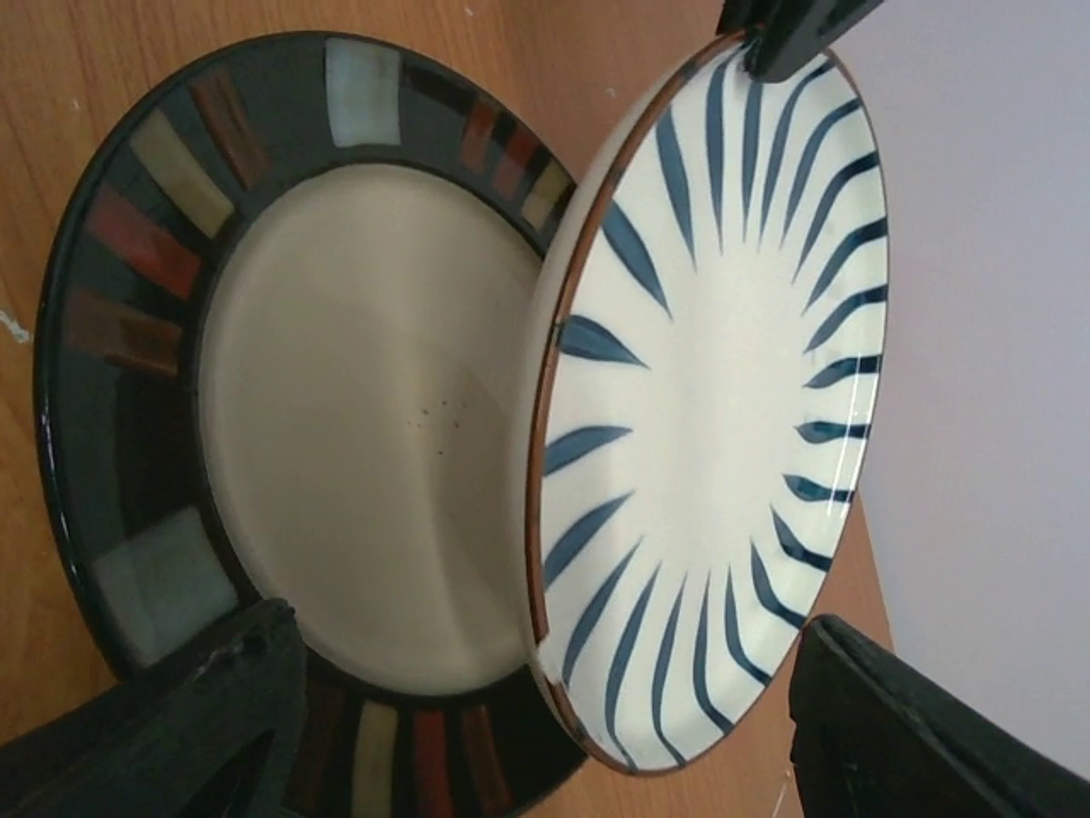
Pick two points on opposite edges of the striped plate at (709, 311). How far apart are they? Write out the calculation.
True size ≈ 18.0 cm
Edge pixels: (639, 771), (748, 77)
Size in pixels = sqrt((748 - 639)^2 + (771 - 77)^2) = 703 px
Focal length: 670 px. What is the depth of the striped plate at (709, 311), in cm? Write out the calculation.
Depth = focal length * true size / size in pixels = 670 * 18.0 / 703 = 17.2 cm
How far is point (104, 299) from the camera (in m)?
0.128
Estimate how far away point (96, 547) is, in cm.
11.9
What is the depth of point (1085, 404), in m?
0.481
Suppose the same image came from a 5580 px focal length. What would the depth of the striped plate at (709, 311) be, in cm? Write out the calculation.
Depth = focal length * true size / size in pixels = 5580 * 18.0 / 703 = 142.9 cm
